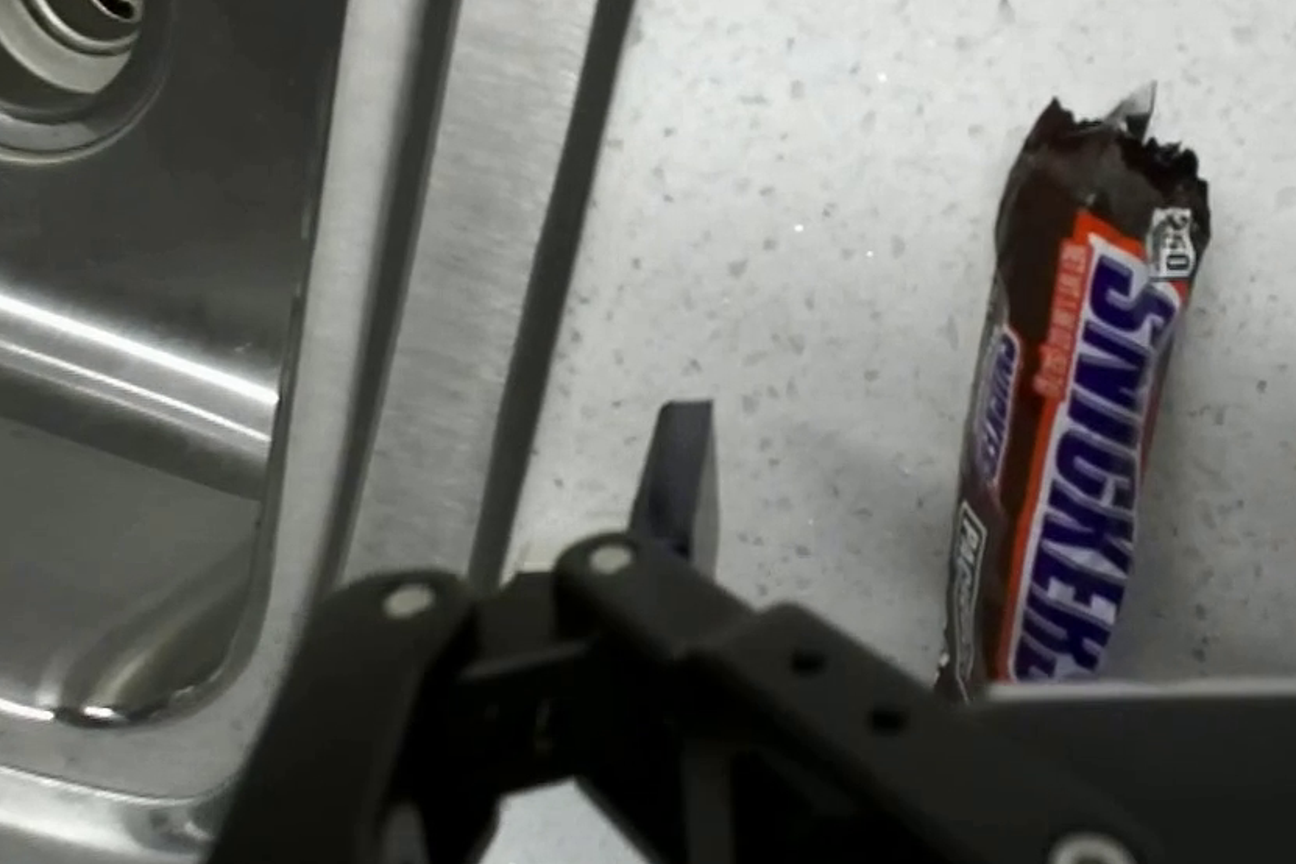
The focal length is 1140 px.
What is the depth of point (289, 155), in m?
0.32
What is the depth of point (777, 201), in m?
0.20
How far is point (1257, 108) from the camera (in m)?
0.19
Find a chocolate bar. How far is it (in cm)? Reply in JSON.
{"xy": [1100, 233], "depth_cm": 17.1}
